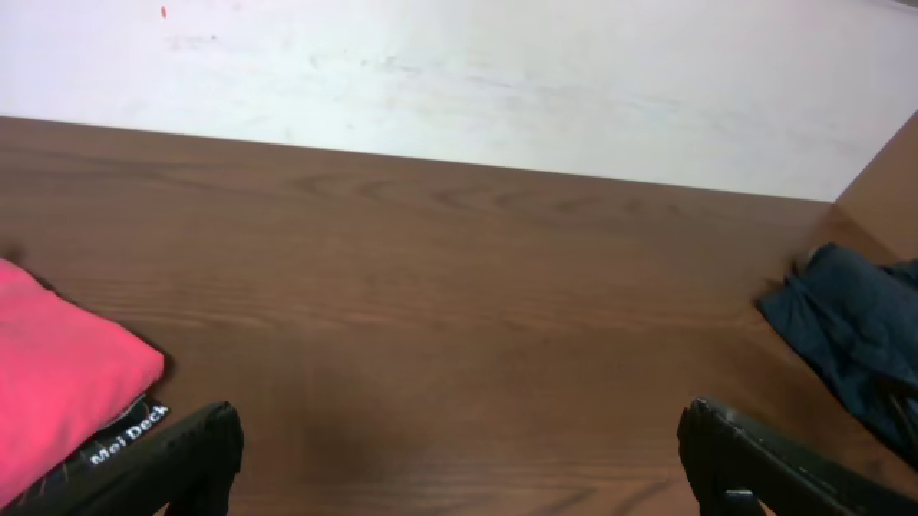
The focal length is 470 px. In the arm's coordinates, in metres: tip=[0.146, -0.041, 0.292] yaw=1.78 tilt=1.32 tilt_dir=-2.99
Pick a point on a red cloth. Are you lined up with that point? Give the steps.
Red cloth: pixel (78, 366)
Where the gripper would land, going straight down: below the image
Offset right in the image ≈ -0.229 m
Offset up in the image ≈ 0.154 m
Image right, in the arm's axes = (cos(yaw), sin(yaw)) = (cos(1.78), sin(1.78)) = (-0.208, 0.978)
Image up, in the arm's axes = (-sin(yaw), cos(yaw)) = (-0.978, -0.208)
Move = offset right × image right + offset up × image up = -0.229 × (-0.208, 0.978) + 0.154 × (-0.978, -0.208) = (-0.103, -0.256) m
New position = tip + move = (0.146, -0.041) + (-0.103, -0.256) = (0.043, -0.297) m
Length of the move = √((-0.103)² + (-0.256)²) = 0.276 m
Lined up (within 0.02 m)? 0.276 ≥ 0.02, so no
